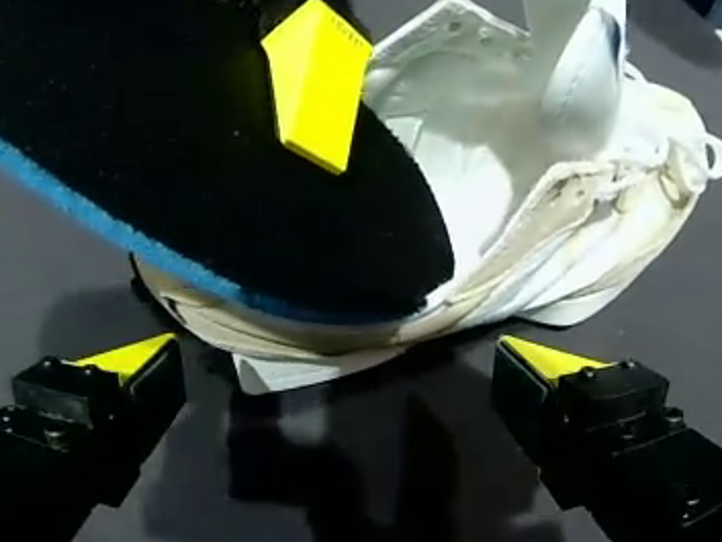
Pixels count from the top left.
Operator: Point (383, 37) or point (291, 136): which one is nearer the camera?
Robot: point (291, 136)
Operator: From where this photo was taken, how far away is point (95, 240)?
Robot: It's roughly 21.4cm from the lens.
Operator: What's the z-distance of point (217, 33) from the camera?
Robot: Around 8.4cm.
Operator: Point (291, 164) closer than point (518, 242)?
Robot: Yes
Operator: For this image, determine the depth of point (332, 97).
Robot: About 9.8cm.
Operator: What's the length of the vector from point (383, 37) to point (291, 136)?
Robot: Close to 22.3cm.
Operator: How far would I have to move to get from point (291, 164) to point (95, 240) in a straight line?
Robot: About 18.3cm.
